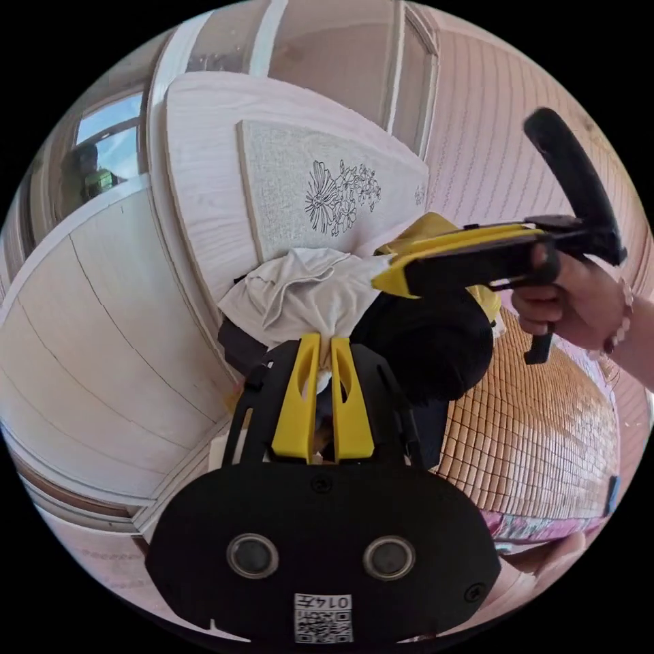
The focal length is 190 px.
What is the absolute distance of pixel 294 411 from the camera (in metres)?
0.072

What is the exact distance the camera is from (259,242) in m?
0.282

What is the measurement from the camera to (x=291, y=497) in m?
0.042

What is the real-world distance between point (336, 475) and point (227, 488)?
0.110 ft

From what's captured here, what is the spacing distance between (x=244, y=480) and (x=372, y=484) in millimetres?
38

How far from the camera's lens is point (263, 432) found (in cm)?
6.4

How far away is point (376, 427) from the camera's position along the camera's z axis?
6.7 centimetres

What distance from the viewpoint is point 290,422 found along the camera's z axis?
0.069 metres

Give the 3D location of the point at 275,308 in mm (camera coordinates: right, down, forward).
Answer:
(-59, -27, 206)

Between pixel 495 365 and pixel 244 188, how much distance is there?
0.793m

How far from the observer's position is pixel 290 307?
0.666 feet

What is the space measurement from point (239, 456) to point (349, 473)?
0.130ft

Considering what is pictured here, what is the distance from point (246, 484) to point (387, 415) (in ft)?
0.185

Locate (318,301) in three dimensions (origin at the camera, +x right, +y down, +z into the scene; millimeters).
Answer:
(-11, -33, 197)

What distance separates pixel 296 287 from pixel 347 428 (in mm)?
178

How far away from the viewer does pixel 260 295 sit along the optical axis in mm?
248

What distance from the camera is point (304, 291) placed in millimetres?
211

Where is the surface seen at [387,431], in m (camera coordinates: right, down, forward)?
(0.022, 0.037, 0.065)
